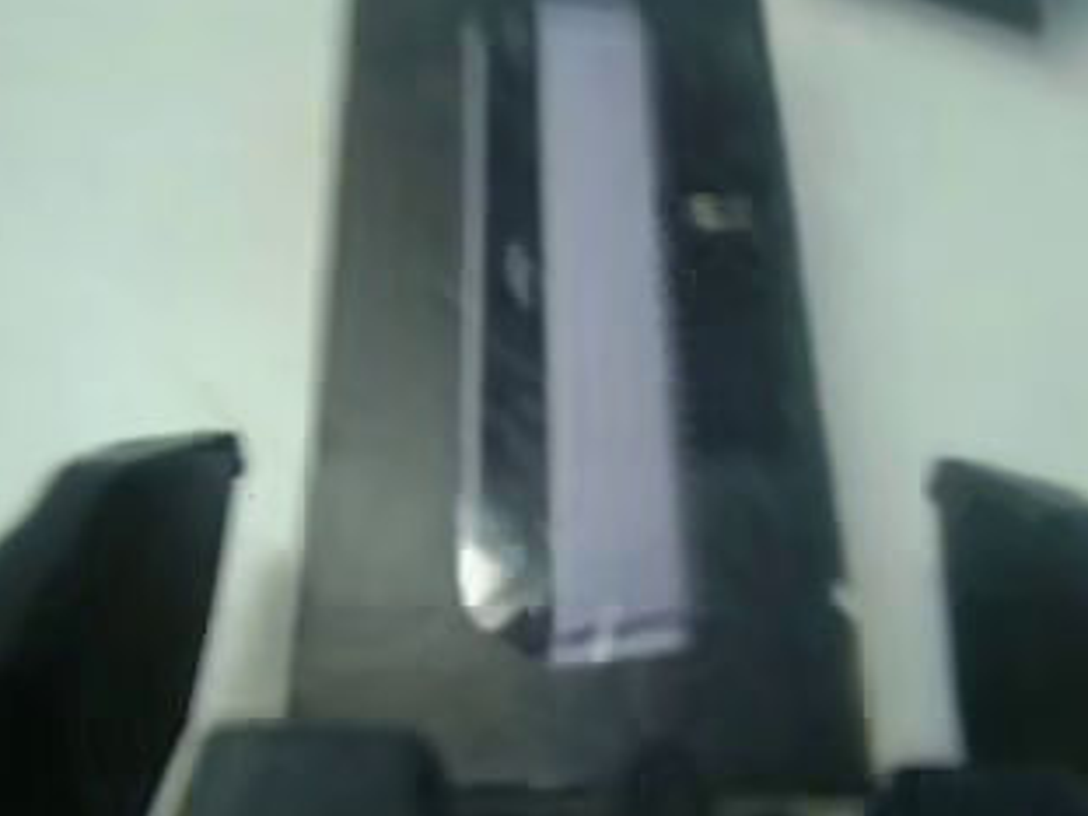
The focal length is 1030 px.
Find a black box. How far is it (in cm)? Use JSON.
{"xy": [575, 541], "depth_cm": 10.1}
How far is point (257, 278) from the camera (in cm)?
14.7
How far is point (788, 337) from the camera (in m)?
0.113
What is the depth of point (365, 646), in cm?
9.7
